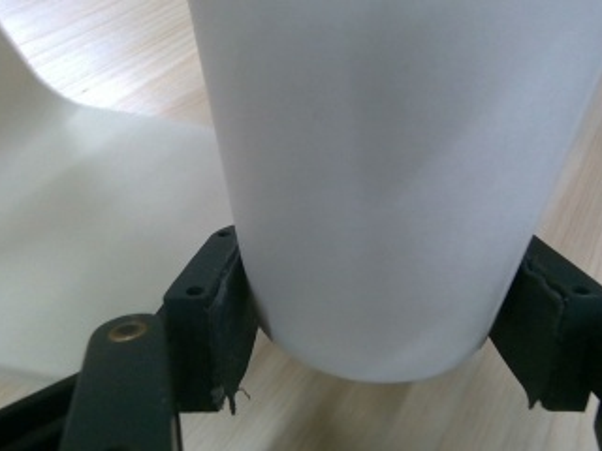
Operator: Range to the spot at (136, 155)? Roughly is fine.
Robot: ~7 in.
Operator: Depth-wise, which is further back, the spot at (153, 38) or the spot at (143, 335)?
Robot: The spot at (153, 38).
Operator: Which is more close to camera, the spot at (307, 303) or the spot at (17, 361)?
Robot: The spot at (307, 303).
